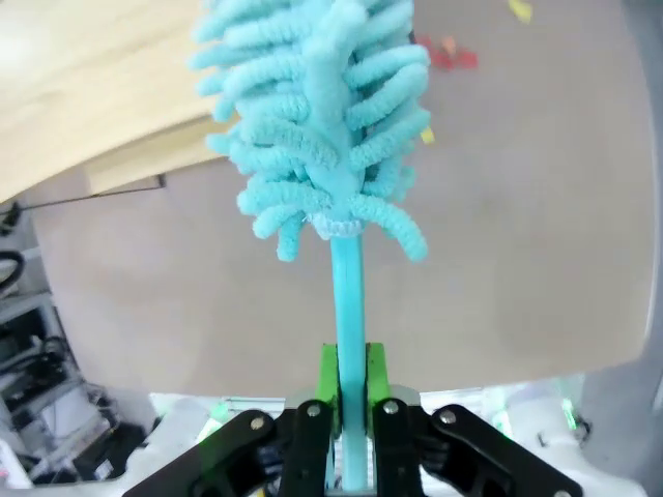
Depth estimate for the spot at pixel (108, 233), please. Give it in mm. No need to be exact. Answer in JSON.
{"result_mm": 618}
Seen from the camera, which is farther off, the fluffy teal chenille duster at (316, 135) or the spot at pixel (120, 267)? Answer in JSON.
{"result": "spot at pixel (120, 267)"}
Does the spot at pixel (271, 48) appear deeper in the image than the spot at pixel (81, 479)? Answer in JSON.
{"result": false}
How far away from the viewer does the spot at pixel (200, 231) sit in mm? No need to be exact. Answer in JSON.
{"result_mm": 576}
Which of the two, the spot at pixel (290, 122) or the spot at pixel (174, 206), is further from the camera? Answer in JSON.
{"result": "spot at pixel (174, 206)"}
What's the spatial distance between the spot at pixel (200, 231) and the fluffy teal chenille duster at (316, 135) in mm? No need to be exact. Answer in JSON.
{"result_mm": 520}
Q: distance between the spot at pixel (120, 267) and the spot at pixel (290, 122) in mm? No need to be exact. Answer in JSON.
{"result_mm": 660}
